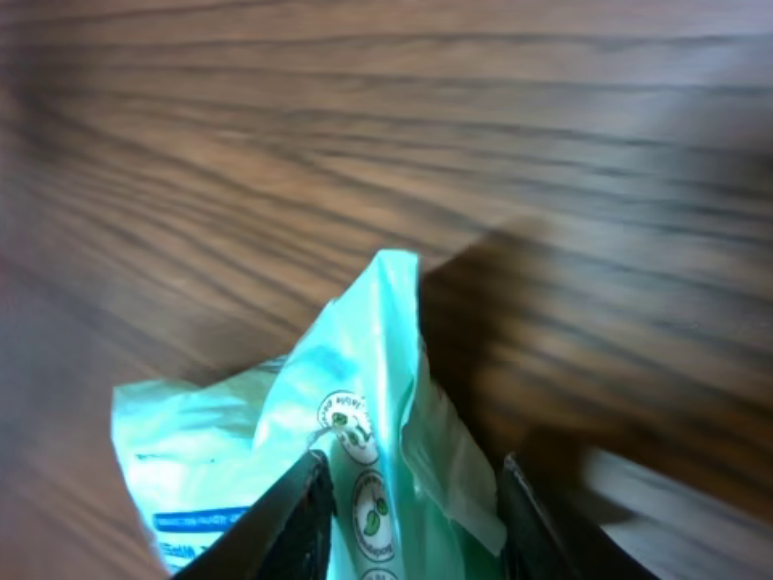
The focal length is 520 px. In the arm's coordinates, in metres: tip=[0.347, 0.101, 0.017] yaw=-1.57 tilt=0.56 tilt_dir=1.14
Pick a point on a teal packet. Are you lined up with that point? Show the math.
Teal packet: pixel (343, 400)
Going straight down, the gripper lands at: (411, 479)
Offset right in the picture ≈ -0.010 m
Offset up in the picture ≈ 0.016 m
Picture right, in the arm's axes = (cos(yaw), sin(yaw)) = (cos(-1.57), sin(-1.57)) = (0.001, -1.000)
Picture up, in the arm's axes = (-sin(yaw), cos(yaw)) = (1.000, 0.001)
Move = offset right × picture right + offset up × picture up = -0.010 × (0.001, -1.000) + 0.016 × (1.000, 0.001) = (0.016, 0.010) m
New position = tip + move = (0.347, 0.101) + (0.016, 0.010) = (0.363, 0.111) m
Length of the move = √(0.016² + 0.010²) = 0.019 m
Lined up (within 0.02 m)? 0.019 < 0.02, so yes
